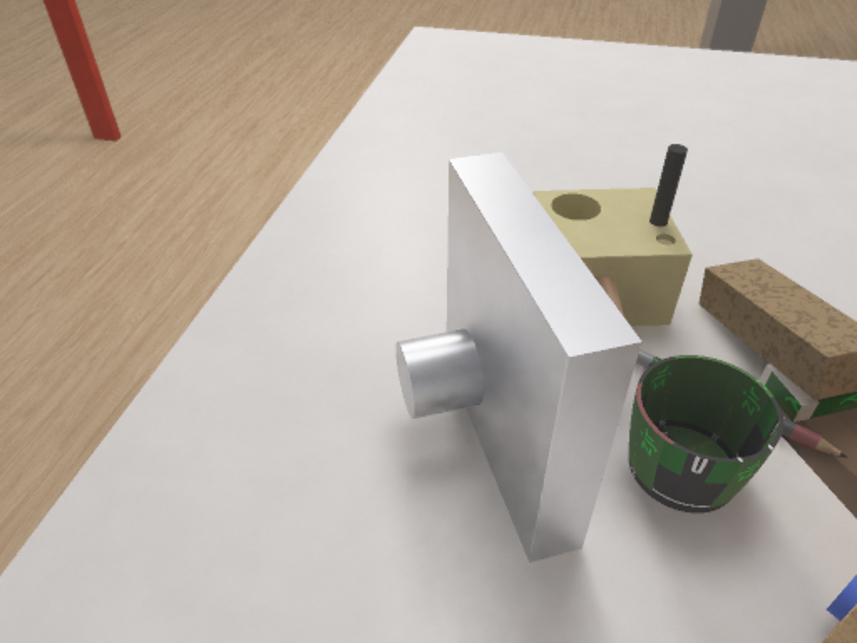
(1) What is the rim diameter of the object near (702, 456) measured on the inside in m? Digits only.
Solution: 0.069
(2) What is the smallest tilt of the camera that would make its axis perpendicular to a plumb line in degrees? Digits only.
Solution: 42
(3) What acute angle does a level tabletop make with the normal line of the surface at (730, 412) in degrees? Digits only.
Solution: 7
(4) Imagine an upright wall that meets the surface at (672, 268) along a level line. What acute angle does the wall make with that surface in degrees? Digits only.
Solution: 0
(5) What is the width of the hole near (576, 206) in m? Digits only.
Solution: 0.035
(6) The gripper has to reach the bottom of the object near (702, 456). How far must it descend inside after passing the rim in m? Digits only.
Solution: 0.053
